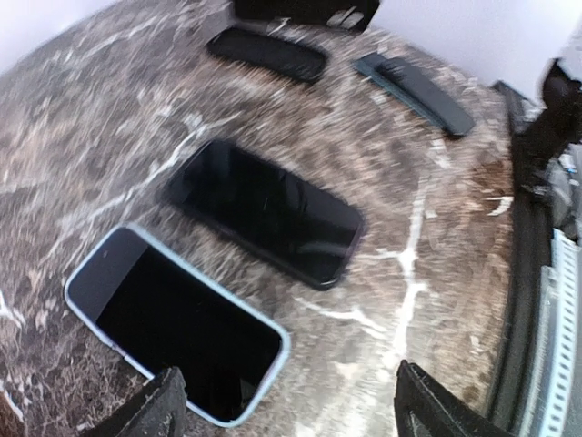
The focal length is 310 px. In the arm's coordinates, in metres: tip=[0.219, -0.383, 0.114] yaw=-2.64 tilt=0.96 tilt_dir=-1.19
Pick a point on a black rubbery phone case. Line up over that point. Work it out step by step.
Black rubbery phone case: at (297, 61)
Where the gripper would land: (265, 386)
Offset right in the picture ~ 0.033 m
Offset up in the picture ~ 0.345 m
Picture right, in the arm's axes = (cos(yaw), sin(yaw)) = (cos(-2.64), sin(-2.64)) = (-0.877, -0.481)
Picture up, in the arm's axes = (-sin(yaw), cos(yaw)) = (0.481, -0.877)
Move = offset right * picture right + offset up * picture up = 0.033 * (-0.877, -0.481) + 0.345 * (0.481, -0.877) = (0.137, -0.318) m
Goal = tip + move = (0.219, -0.383) + (0.137, -0.318) = (0.356, -0.701) m
Distance to move = sqrt(0.137**2 + (-0.318)**2) = 0.346 m
Lined up before moving (within 0.02 m)? 0.346 >= 0.02, so no
